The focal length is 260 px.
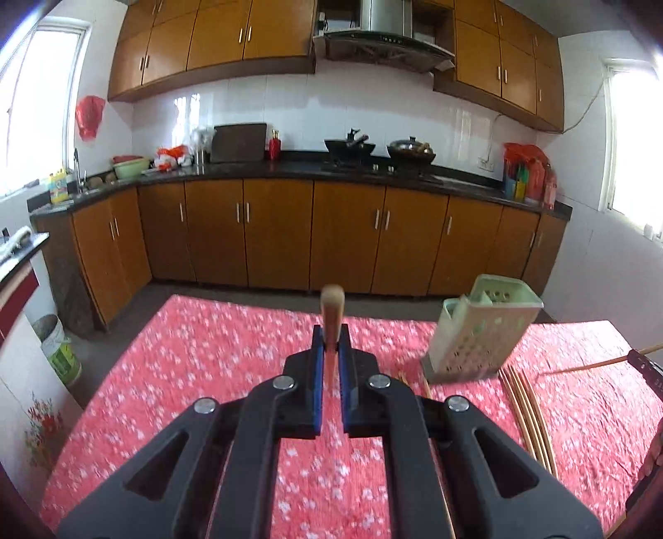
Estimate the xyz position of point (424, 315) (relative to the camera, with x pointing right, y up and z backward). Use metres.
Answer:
(0.592, -0.283, -1.518)

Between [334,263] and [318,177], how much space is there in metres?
0.51

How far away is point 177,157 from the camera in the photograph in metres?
1.59

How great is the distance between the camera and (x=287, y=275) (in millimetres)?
1537

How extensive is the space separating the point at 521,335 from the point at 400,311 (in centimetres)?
129.7

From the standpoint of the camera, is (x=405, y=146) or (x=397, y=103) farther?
(x=397, y=103)

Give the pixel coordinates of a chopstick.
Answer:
[331,309]

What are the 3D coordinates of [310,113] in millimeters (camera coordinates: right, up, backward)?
(-150, 1137, -1592)

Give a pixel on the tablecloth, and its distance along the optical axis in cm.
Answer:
[206, 353], 33.1 cm

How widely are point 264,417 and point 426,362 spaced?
1.086ft

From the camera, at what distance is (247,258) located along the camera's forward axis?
1479 mm

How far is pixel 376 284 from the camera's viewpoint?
62.05 inches

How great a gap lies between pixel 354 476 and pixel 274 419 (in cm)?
22.1

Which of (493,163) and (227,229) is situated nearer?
(227,229)

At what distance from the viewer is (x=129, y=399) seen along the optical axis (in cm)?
22.4

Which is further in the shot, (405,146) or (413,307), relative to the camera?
(413,307)

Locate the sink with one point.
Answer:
(89, 189)

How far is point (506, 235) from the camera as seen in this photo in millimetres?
1403

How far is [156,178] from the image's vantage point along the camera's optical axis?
1.23m

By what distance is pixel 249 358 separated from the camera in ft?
1.11
